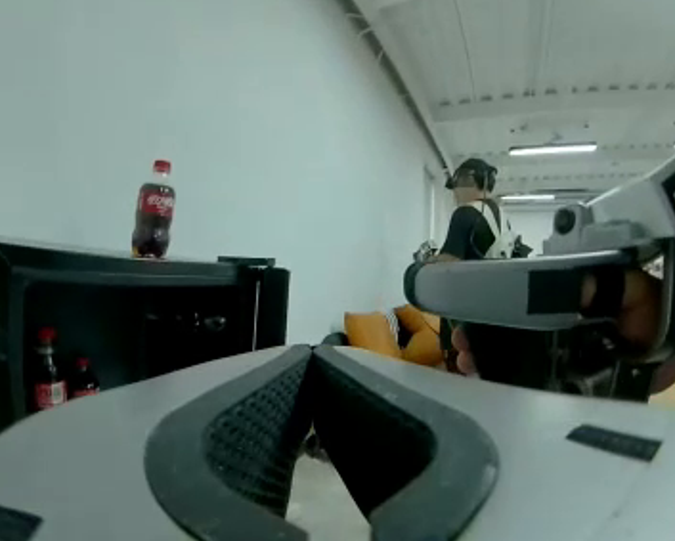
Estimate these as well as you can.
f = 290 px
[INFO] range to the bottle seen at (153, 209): 14.9 in
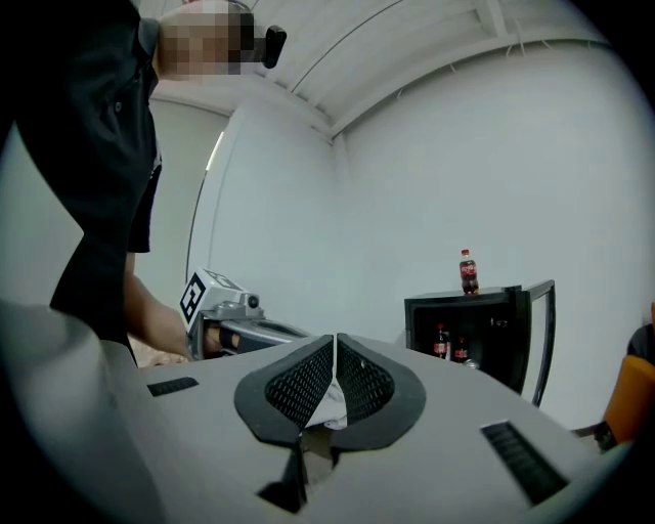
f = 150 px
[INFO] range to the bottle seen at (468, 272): 17.1 in
